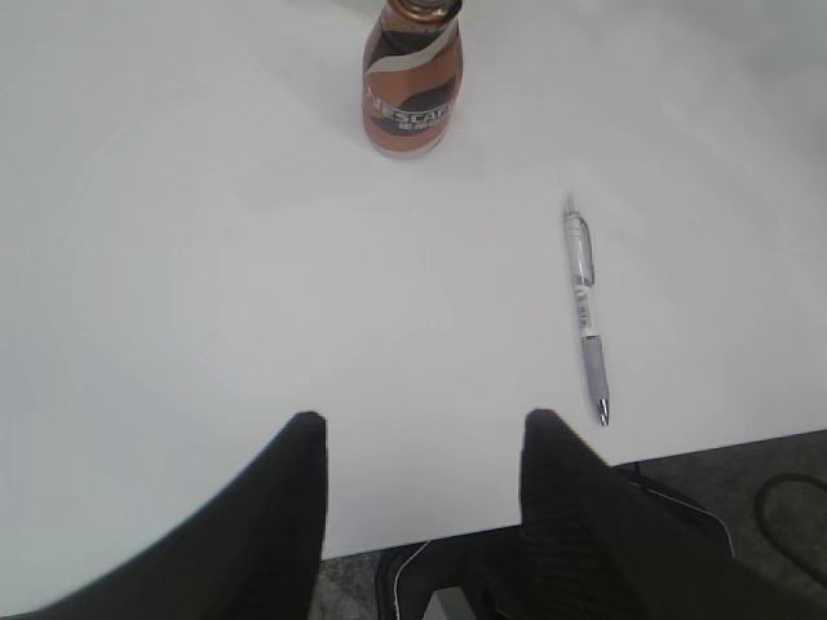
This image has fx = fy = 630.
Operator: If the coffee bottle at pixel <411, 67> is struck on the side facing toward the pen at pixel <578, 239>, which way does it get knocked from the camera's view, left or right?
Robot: left
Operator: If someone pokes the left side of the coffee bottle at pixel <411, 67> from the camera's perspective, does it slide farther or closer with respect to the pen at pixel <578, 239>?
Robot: closer
